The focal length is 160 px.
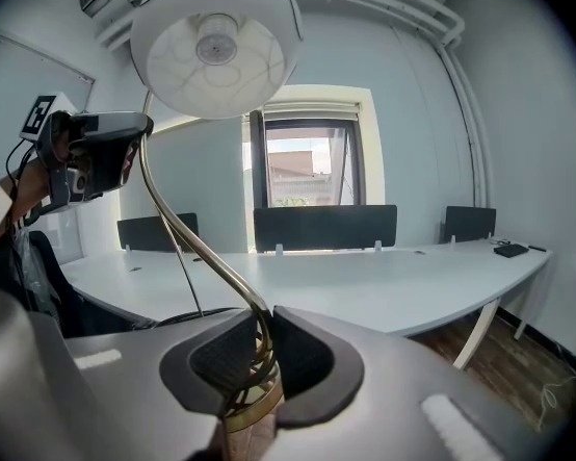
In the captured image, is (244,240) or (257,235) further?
(244,240)

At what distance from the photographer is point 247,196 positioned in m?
1.027

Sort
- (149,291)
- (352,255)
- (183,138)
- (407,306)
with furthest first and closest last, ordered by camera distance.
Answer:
(183,138) → (352,255) → (149,291) → (407,306)

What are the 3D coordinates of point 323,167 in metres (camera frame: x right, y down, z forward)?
(0.303, -0.527, 1.253)

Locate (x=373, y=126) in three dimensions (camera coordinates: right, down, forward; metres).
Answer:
(0.550, -0.650, 0.832)

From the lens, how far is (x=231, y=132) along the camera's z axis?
90.6cm

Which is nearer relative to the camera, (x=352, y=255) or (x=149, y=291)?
(x=149, y=291)

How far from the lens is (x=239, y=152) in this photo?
92.6cm

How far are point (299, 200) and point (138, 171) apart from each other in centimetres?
138.3

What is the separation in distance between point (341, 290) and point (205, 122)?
4.196 feet

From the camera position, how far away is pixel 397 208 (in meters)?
0.864

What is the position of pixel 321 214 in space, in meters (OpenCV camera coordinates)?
(0.173, -0.079, 0.796)

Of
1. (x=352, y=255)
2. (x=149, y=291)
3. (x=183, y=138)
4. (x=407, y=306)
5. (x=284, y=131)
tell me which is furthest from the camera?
(x=284, y=131)

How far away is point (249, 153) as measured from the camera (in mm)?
1035

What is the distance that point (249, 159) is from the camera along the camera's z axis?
1.040 m

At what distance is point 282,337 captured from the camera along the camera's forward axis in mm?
90

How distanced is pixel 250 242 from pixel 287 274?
0.514 metres

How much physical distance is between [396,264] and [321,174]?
0.918m

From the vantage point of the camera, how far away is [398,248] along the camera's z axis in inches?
35.18

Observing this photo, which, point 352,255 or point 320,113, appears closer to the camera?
point 352,255

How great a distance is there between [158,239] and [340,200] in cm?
144.9

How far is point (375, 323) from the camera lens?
0.302m
